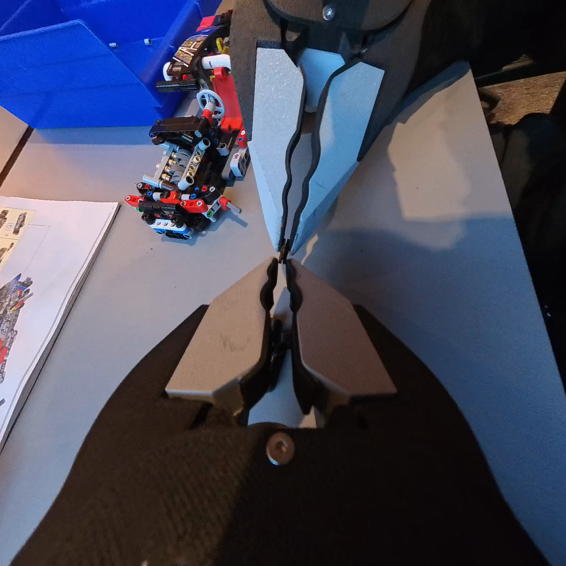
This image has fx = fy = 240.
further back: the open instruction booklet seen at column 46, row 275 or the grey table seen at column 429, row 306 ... the open instruction booklet
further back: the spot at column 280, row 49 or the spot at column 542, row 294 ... the spot at column 542, row 294
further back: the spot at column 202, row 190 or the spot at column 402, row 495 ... the spot at column 202, row 190
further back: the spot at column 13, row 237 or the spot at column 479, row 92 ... the spot at column 479, row 92
